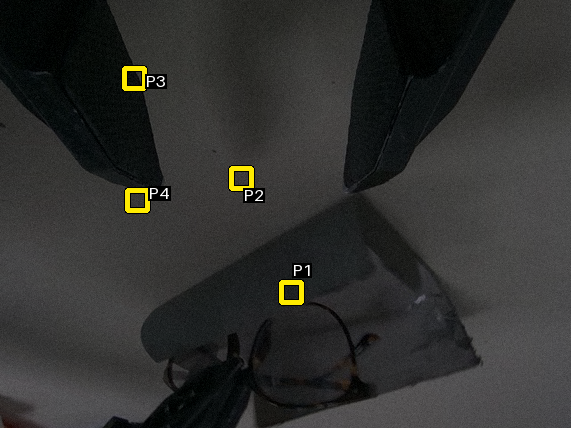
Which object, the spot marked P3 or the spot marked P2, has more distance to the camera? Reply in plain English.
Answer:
Of the spot marked P3 and the spot marked P2, the one farther from the camera is the spot marked P2.
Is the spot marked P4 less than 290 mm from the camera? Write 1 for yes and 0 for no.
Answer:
1
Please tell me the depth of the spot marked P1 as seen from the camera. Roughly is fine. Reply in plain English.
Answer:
Relative to the camera, the spot marked P1 sits at a depth of 159 mm.
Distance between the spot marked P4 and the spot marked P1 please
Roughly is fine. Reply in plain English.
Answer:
Going straight from the spot marked P4 to the spot marked P1 covers 83 mm.
